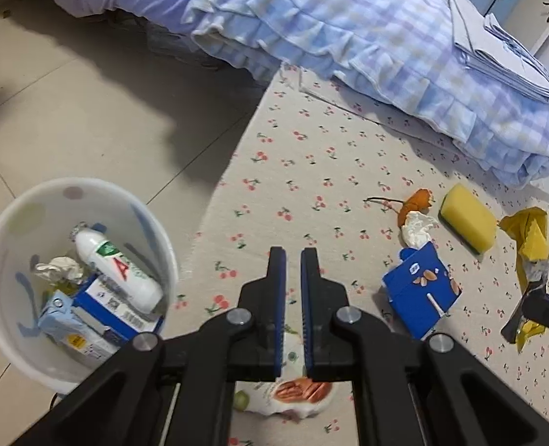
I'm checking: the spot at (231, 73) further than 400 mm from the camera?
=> Yes
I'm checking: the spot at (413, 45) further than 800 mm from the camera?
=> No
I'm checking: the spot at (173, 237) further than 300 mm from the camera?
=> Yes
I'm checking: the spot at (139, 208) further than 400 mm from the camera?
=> No
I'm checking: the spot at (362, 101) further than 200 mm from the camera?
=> Yes
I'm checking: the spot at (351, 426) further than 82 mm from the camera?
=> Yes
